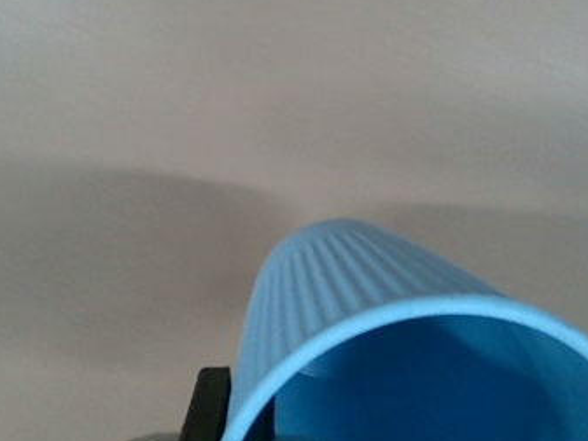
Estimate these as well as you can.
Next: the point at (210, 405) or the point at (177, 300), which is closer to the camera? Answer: the point at (210, 405)
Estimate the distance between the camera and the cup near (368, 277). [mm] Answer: approximately 159 mm
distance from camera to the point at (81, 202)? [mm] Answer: approximately 271 mm
